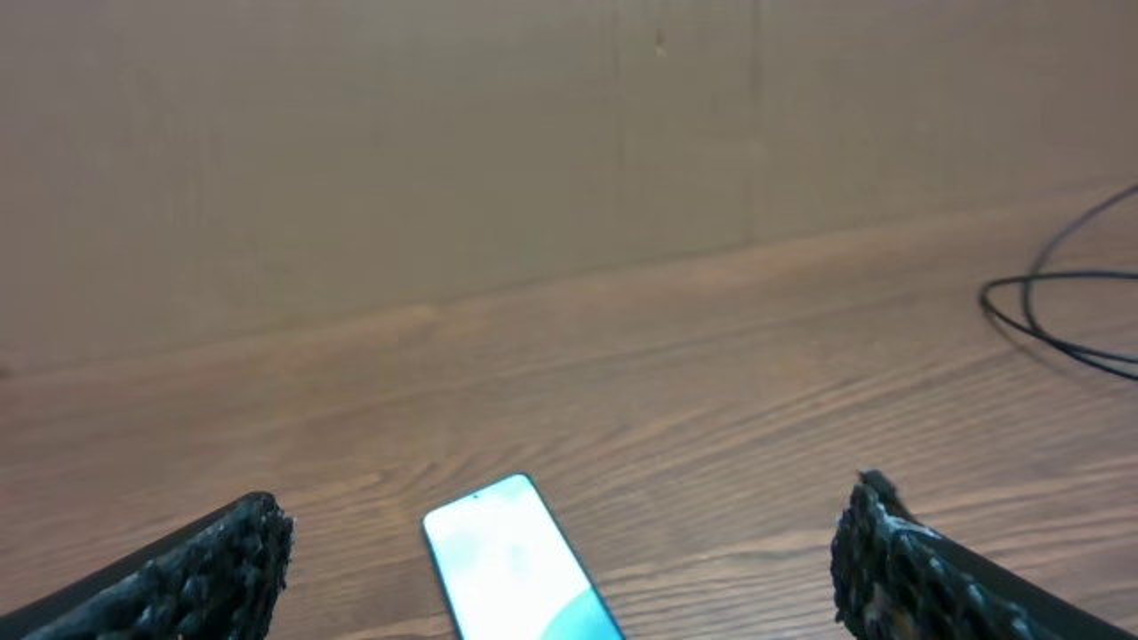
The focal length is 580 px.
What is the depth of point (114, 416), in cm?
51.9
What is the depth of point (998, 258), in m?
0.58
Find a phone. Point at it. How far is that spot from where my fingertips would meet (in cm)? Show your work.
Where the fingertips would meet: at (565, 525), depth ≈ 9.5 cm
Phone: at (511, 560), depth ≈ 33.5 cm
Forward = object depth - fingertip depth = 33.5 - 9.5 = 24.0 cm
Right of the fingertips ≈ -3.4 cm
Down from the fingertips ≈ 10.6 cm
Straight-line distance = √(forward² + right² + down²) = √(24.0² + (-3.4)² + 10.6²) = 26.5 cm
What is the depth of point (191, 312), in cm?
60.2
